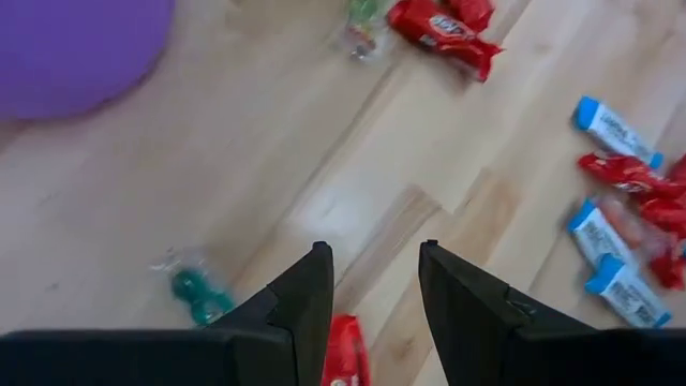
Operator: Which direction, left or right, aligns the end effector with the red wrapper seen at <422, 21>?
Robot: right
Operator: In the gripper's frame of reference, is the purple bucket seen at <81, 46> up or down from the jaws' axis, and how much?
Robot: up 7 centimeters
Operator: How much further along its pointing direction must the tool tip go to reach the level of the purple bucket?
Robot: about 11 centimeters
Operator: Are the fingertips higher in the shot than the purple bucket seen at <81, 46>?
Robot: no
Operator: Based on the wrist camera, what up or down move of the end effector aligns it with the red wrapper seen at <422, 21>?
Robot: up 9 centimeters
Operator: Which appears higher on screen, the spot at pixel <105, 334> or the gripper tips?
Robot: the gripper tips
